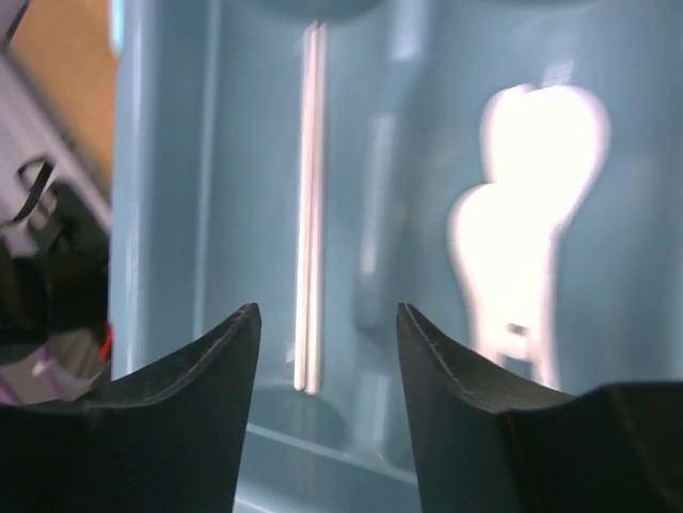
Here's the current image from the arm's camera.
Distance between the surface at x=604, y=379 and the surface at x=507, y=245 please
Give it in millimeters. Just the number. 84
How far does the surface at x=507, y=245 lie from the point of view of this shot in millimeters? Just the number. 212
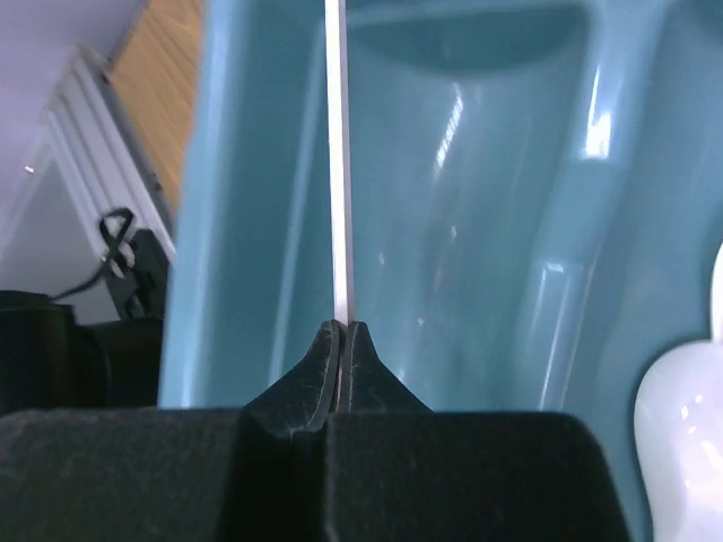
Distance between the surface at x=398, y=242 and the surface at x=703, y=281 please
Give it in millimeters. Just the number. 121
How far does the surface at x=157, y=143 lie from the point of view of this shot in millimeters? Just the number. 333
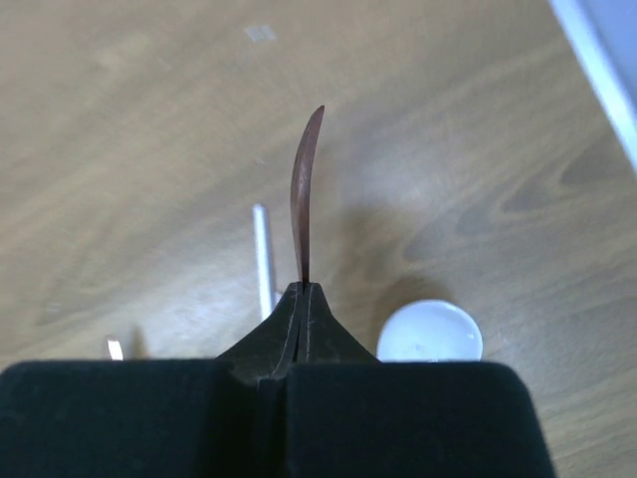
Distance between the surface at x=155, y=184 and the surface at x=485, y=34 please
Give it in millimeters. Just the number. 179
How far does the surface at x=485, y=34 lie from the point of view of this shot in millimeters? Just the number. 180
